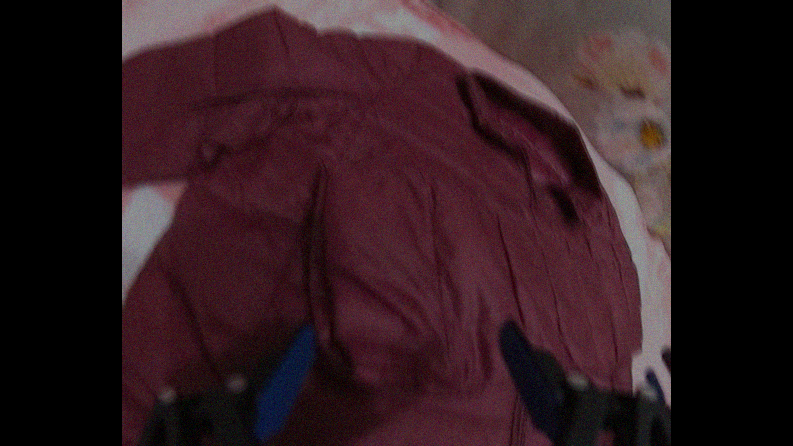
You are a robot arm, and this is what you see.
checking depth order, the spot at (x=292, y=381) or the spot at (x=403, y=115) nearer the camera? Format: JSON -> {"estimate": "spot at (x=292, y=381)"}
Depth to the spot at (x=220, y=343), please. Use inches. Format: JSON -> {"estimate_in": 4.0}
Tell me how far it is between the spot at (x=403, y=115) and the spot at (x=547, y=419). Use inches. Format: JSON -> {"estimate_in": 9.2}
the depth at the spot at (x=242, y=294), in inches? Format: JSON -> {"estimate_in": 4.6}
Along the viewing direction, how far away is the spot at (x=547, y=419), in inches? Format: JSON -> {"estimate_in": 2.2}
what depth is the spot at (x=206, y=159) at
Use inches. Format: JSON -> {"estimate_in": 5.2}
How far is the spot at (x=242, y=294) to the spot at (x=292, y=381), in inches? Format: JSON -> {"estimate_in": 2.4}
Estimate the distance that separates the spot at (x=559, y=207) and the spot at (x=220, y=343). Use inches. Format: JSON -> {"estimate_in": 13.7}
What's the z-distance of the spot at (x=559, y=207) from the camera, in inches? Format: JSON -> {"estimate_in": 11.4}
